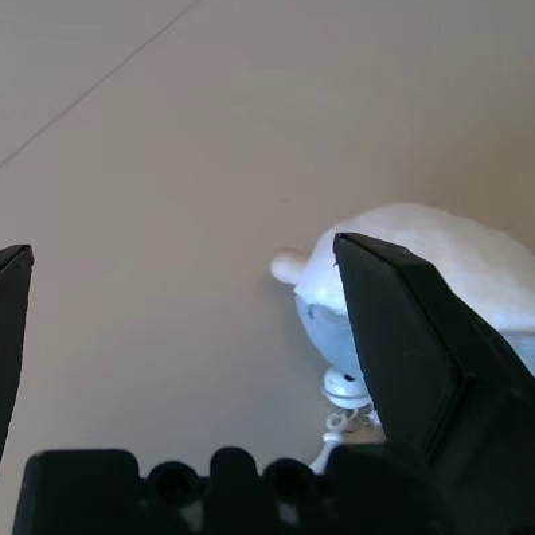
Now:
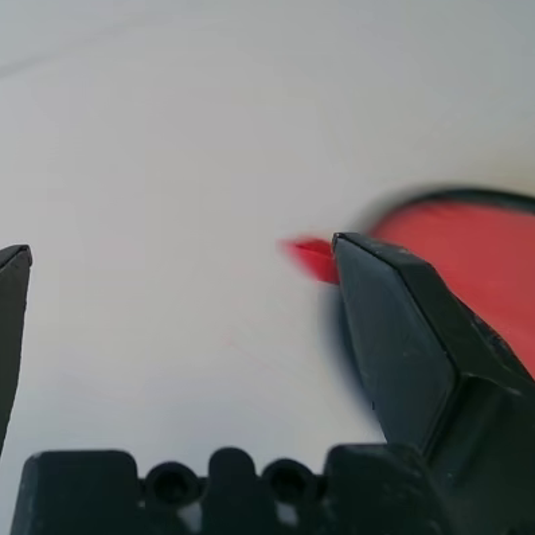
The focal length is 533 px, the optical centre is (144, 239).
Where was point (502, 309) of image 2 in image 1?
out of view
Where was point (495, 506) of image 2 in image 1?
on the gripper
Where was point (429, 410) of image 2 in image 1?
on the gripper
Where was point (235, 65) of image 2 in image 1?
[191, 158]
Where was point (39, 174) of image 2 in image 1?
out of view
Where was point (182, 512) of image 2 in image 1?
on the gripper
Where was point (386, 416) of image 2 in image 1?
on the gripper
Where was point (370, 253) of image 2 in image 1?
on the gripper
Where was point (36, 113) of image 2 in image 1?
out of view
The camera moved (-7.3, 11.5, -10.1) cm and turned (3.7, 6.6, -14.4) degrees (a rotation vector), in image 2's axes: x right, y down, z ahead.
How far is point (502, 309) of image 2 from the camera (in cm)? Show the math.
Same point in image 1: out of view, so can't triangulate
Estimated depth ~ 25.9 cm
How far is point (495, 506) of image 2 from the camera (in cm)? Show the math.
Same point in image 1: it moves with the camera, so can't triangulate
Estimated depth ~ 7.1 cm
